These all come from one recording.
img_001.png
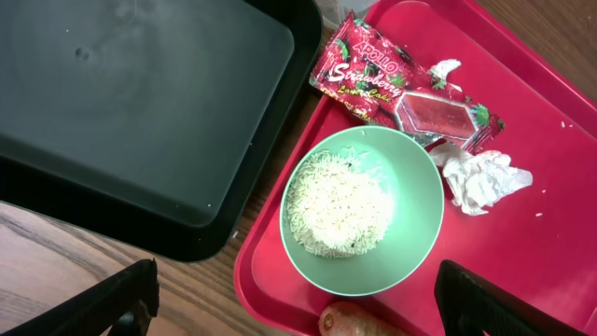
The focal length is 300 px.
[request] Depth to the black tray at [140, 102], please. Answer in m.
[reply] About 0.207 metres.
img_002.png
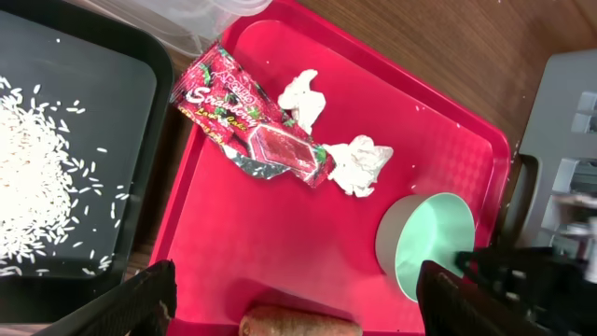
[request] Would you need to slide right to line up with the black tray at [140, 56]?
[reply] no
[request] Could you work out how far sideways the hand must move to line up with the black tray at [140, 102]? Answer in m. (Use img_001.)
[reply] Roughly 0.109 metres to the left for the black tray at [140, 102].
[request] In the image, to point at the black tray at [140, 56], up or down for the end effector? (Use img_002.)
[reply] Move up in the image.
